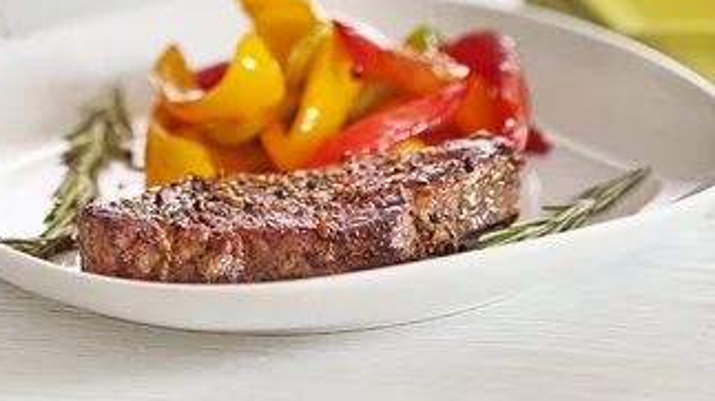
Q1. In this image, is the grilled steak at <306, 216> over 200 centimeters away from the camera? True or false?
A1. False.

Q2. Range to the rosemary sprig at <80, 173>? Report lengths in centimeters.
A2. The rosemary sprig at <80, 173> sits about 100.4 centimeters away.

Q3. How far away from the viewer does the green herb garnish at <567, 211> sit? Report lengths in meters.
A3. Roughly 0.957 meters from the viewpoint.

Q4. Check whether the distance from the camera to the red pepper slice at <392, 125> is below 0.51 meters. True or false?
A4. False.

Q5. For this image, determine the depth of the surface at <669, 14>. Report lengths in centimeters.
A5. 110.1 centimeters from the camera.

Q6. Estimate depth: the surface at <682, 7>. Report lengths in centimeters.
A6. 110.2 centimeters or so.

